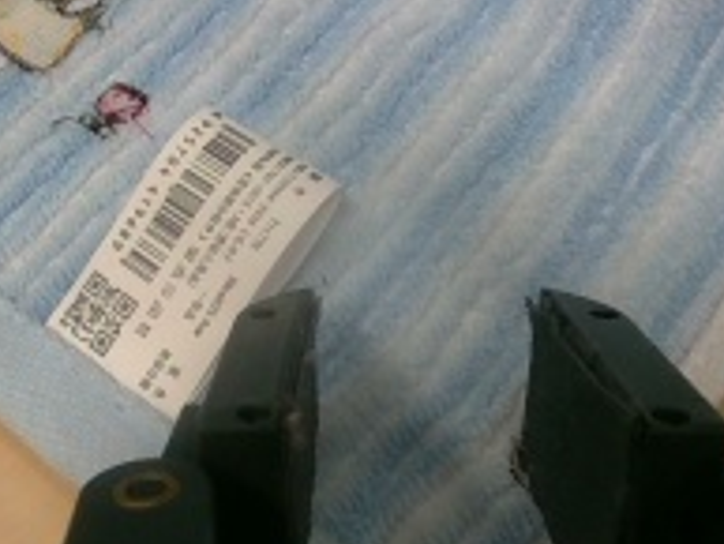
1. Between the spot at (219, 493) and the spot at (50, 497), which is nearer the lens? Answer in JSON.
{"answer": "spot at (219, 493)"}
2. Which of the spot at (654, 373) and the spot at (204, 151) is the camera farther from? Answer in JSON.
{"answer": "spot at (204, 151)"}
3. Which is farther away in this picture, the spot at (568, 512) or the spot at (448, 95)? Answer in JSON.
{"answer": "spot at (448, 95)"}
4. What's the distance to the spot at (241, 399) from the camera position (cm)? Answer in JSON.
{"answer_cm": 7.5}
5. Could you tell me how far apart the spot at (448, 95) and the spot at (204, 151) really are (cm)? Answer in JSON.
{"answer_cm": 4.1}
